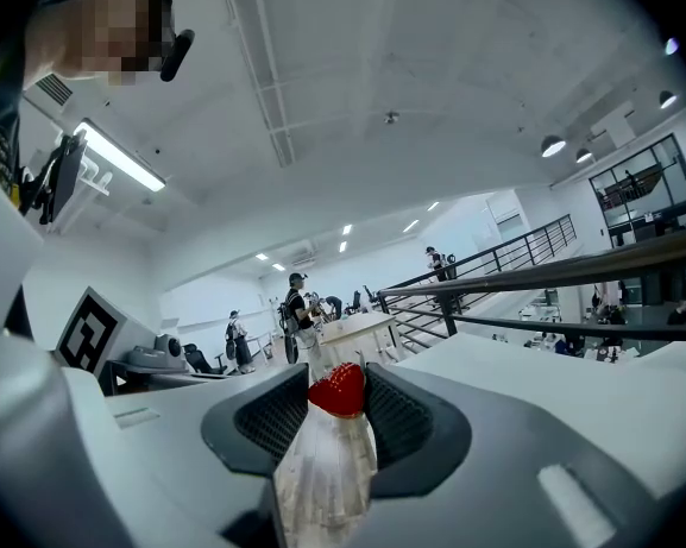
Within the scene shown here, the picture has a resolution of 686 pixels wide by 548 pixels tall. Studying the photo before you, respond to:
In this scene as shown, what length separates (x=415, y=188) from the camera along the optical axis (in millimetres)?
2894

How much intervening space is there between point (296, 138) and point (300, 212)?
119.6 centimetres

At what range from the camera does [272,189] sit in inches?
103.99

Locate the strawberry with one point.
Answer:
(338, 391)

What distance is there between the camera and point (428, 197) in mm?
2927

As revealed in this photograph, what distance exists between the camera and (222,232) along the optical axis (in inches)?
99.96

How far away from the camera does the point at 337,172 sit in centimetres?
274.7

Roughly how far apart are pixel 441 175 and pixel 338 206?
2130mm

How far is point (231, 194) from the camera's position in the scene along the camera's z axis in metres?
2.566

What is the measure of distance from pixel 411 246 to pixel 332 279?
2999mm

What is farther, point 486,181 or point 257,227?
point 486,181

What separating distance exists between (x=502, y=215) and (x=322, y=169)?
5.766m

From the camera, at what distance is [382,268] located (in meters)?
5.956

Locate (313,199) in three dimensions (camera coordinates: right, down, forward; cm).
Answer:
(-46.9, -119.2, 270.6)

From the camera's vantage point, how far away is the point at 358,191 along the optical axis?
9.129ft

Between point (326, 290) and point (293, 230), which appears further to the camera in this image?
point (326, 290)

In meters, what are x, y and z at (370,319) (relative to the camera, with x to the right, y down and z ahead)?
(0.339, 0.558, 2.155)

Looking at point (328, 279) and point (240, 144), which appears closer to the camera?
point (240, 144)
